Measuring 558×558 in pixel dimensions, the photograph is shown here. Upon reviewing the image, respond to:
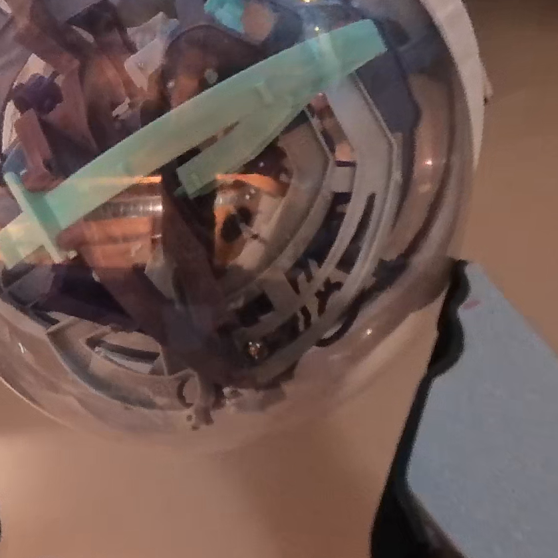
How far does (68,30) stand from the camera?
0.345 ft

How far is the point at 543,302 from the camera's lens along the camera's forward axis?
0.31 metres

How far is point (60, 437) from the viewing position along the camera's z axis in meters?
0.40

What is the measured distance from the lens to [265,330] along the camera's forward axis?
11.4 centimetres

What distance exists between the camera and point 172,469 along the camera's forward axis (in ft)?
1.19

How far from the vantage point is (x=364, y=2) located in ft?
0.37

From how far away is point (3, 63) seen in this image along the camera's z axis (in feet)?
0.34

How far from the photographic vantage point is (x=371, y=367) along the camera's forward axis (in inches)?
4.94

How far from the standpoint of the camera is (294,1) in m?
0.11
